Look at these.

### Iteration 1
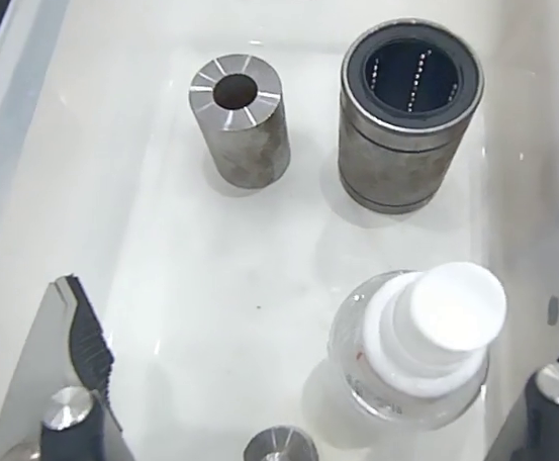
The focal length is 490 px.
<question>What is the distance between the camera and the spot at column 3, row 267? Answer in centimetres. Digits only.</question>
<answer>16.2</answer>
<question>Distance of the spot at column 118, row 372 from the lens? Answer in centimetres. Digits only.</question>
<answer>21.6</answer>
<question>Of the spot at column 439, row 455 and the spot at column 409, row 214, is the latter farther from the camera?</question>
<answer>yes</answer>

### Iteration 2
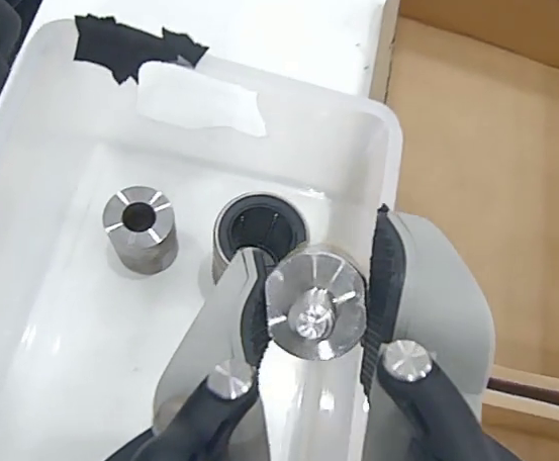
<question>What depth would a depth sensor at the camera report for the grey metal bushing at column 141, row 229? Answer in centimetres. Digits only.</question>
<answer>29.5</answer>

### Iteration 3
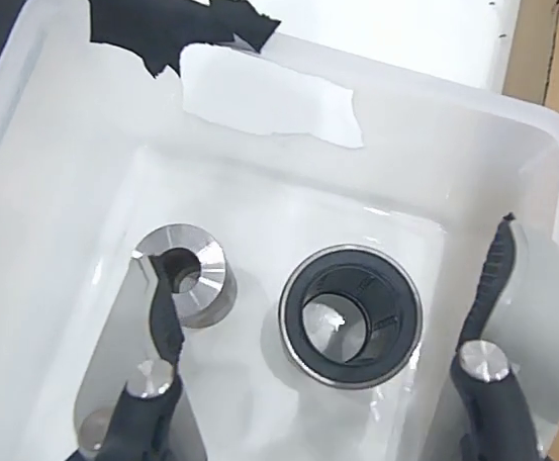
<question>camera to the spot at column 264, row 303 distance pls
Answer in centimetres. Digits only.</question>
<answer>24.2</answer>
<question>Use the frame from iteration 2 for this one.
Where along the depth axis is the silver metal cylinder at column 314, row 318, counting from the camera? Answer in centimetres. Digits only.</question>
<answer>12.0</answer>
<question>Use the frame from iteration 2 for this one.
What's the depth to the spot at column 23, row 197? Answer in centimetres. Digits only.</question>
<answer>29.0</answer>
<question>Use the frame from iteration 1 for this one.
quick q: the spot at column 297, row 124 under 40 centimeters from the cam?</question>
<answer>yes</answer>
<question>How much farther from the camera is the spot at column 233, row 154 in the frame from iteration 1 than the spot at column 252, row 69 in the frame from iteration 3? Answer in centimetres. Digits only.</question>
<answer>3.2</answer>
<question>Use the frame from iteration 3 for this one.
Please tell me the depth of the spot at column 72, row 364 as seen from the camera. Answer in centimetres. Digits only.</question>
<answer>23.6</answer>
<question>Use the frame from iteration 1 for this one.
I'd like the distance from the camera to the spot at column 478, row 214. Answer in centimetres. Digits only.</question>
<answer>22.4</answer>
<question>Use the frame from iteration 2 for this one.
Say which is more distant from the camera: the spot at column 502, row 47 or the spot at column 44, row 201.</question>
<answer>spot at column 502, row 47</answer>
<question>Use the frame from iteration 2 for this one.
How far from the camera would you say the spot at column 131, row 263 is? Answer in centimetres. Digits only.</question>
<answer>30.4</answer>
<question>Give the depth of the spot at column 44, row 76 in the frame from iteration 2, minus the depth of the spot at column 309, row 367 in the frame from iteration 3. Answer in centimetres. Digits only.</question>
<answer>10.0</answer>
